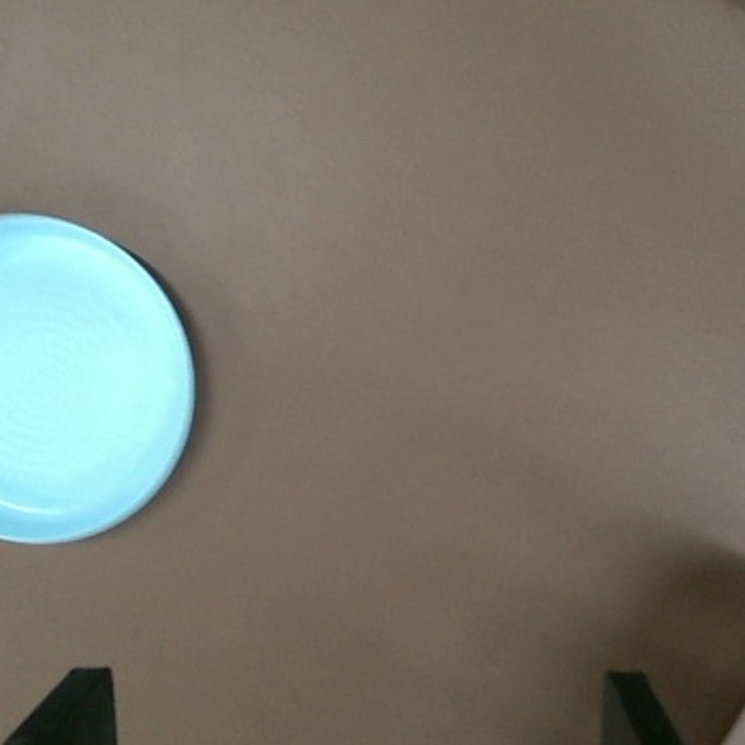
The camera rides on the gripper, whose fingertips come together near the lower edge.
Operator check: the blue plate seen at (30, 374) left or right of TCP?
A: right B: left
B: left
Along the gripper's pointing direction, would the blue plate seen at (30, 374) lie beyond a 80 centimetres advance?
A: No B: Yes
A: No
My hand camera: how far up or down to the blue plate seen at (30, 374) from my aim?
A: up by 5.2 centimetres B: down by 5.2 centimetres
A: up by 5.2 centimetres
